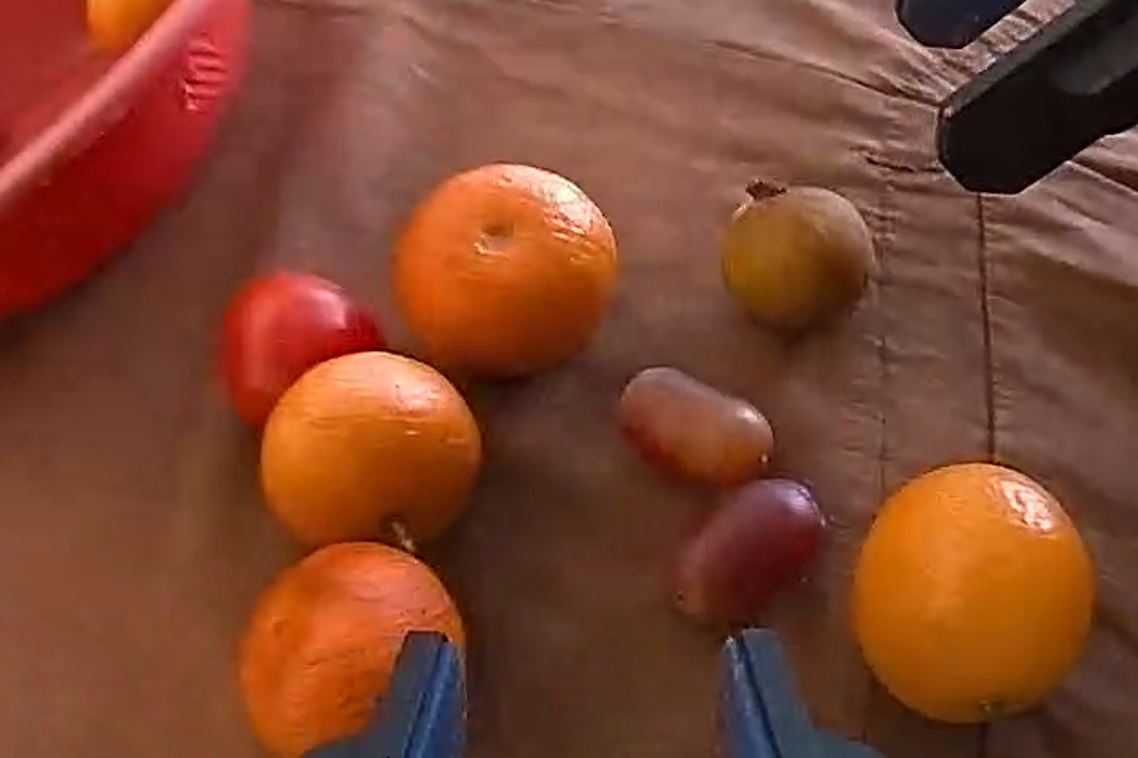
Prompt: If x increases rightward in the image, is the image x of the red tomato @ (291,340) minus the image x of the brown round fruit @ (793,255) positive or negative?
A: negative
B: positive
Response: A

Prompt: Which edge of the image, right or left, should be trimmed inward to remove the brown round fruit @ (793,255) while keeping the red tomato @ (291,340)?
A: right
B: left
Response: A

